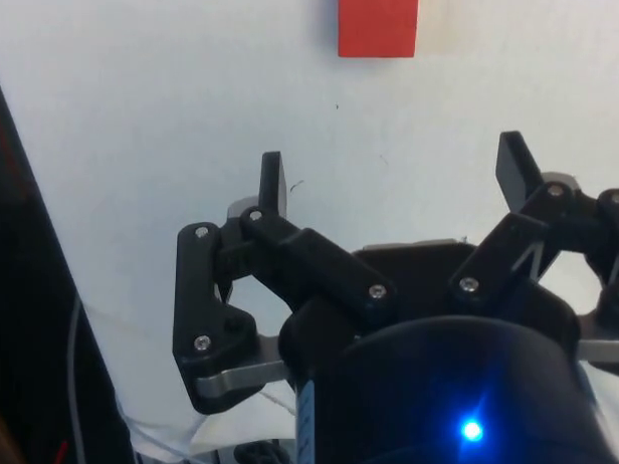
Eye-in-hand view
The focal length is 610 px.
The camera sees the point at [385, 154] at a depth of 19.3 in.
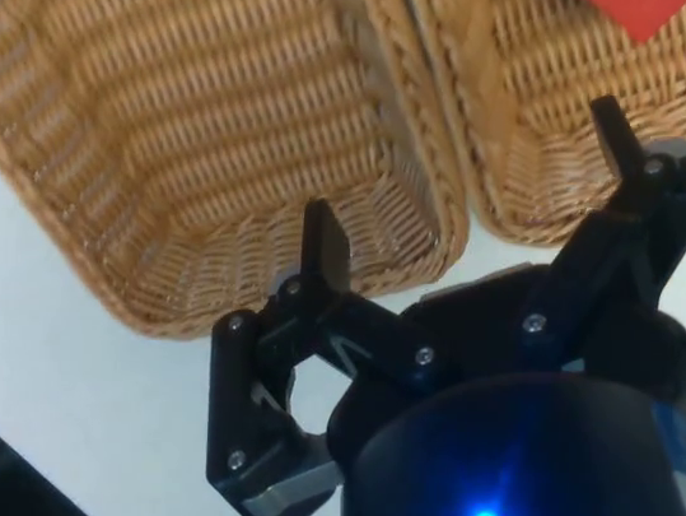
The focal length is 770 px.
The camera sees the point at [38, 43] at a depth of 14.7 in.
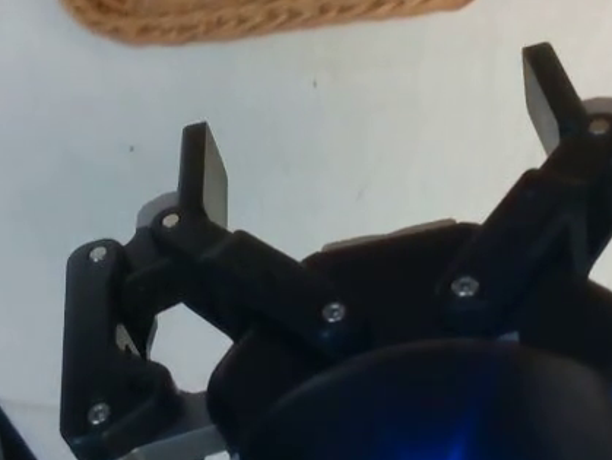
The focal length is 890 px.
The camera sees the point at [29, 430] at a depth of 27.6 in.
